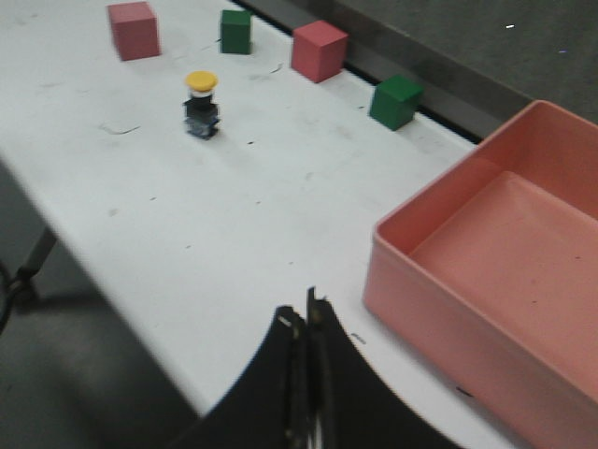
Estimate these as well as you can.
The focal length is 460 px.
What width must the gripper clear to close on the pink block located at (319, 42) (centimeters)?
I'd say 8 cm.

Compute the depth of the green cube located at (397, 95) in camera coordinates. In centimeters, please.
About 61 cm.

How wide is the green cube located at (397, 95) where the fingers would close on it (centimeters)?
Maybe 6 cm.

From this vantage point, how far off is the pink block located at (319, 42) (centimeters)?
Roughly 67 cm from the viewpoint.

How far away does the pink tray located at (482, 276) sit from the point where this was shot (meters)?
Approximately 0.47 m.

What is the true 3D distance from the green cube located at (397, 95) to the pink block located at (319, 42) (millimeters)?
I'd say 148 mm.

